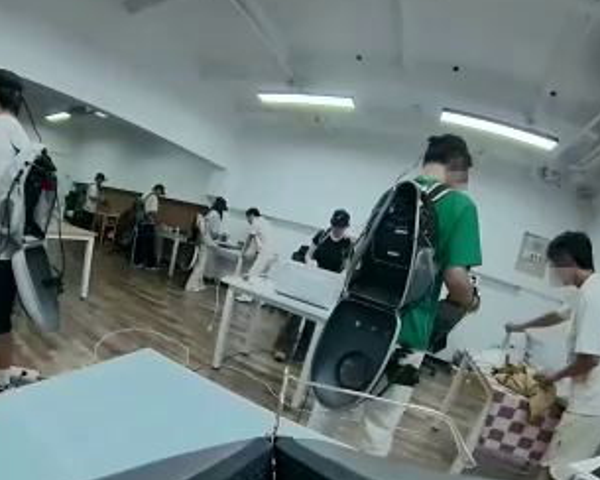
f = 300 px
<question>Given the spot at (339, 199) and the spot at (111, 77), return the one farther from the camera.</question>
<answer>the spot at (339, 199)</answer>
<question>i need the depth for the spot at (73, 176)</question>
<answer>534 centimeters</answer>
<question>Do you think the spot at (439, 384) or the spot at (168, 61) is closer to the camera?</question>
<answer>the spot at (439, 384)</answer>
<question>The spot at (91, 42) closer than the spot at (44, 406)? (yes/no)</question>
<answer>no</answer>
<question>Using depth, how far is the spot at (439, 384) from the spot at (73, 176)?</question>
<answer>743 centimeters</answer>
